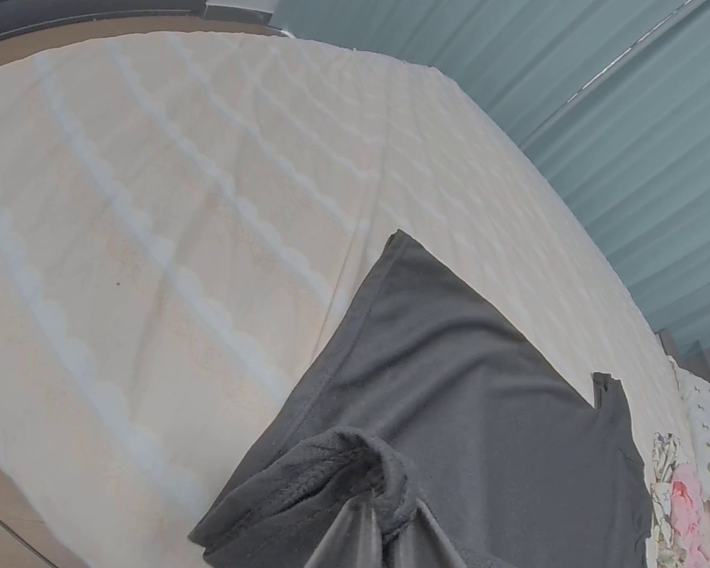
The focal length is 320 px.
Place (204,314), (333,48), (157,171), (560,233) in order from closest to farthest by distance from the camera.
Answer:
(204,314), (157,171), (333,48), (560,233)

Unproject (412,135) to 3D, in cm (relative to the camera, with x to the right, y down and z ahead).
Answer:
(9.2, -25.4, 51.7)

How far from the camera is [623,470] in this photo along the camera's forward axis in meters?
0.33

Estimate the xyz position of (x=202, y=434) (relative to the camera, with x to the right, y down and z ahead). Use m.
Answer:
(-0.081, 0.075, 0.145)

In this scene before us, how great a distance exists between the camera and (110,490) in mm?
109

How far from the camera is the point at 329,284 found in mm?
246

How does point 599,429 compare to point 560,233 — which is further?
point 560,233

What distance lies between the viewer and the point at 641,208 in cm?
115.8

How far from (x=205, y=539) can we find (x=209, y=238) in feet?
0.60

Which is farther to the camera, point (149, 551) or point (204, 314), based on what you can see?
point (204, 314)

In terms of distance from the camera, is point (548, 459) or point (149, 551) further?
point (548, 459)

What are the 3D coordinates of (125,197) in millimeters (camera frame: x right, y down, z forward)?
(-159, -65, 197)

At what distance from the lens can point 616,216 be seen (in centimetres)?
124.7

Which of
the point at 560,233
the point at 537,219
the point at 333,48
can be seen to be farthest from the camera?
the point at 560,233

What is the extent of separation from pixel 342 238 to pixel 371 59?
2.003 ft

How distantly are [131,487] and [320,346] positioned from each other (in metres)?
0.14

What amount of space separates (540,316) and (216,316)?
0.42 metres

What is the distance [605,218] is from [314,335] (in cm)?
167.3

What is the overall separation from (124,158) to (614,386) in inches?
28.11

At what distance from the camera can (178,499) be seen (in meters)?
0.12

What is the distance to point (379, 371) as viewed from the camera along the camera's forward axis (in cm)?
21.8

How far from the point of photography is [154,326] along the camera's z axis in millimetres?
164

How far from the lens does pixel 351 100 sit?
477 mm
